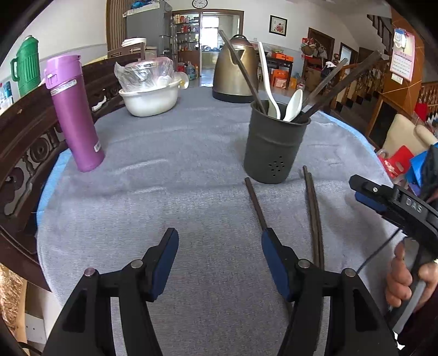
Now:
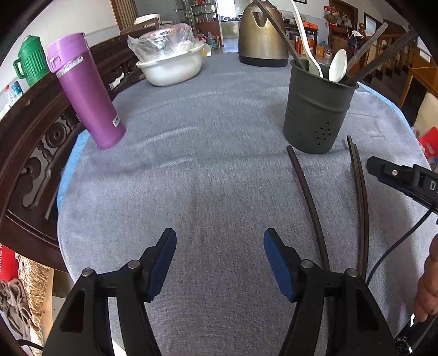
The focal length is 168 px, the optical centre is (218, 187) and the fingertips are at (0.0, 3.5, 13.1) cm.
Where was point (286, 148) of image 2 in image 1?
[244, 180]
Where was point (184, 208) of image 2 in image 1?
[155, 230]
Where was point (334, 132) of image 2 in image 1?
[287, 164]
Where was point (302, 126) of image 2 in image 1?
[258, 160]
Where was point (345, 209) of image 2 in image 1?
[298, 229]
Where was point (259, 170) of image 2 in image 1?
[219, 199]
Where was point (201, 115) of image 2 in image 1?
[172, 148]
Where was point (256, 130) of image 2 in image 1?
[219, 164]
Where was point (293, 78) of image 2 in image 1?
[252, 119]
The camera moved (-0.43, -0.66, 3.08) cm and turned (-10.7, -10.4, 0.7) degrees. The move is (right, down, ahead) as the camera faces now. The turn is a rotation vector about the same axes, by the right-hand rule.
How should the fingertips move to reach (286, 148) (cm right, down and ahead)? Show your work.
Same point in image 1: (244, 180)
Lens distortion: small
With the camera's turn undone = (244, 180) rotated by (10.7, 10.4, -0.7) degrees = (277, 146)
Disparity in x = 277 − 286 = -9 px, too small to triangulate
Estimated depth ≈ 19.4 cm
Right of the camera ≈ 8.4 cm
Down from the camera ≈ -4.9 cm
From the fingertips = (right, down, depth) − fingertips = (8.4, -4.9, 19.4) − (0.0, 3.5, 13.1) = (8.4, -8.4, 6.3) cm
If I closed now, would that point be between the fingertips? no
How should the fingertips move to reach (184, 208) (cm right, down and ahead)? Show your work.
Same point in image 1: (155, 230)
Lens distortion: too large to triangulate
Estimated depth ≈ 16.8 cm
Right of the camera = (x − centre x) × depth ÷ focal length = (184 − 218) × 16.8 ÷ 168 = -3.4 cm
Down from the camera = (y − centre y) × depth ÷ focal length = (208 − 187) × 16.8 ÷ 168 = 2.1 cm
From the fingertips = (right, down, depth) − fingertips = (-3.4, 2.1, 16.8) − (0.0, 3.5, 13.1) = (-3.4, -1.4, 3.7) cm
If I closed now, would that point be between the fingertips? no
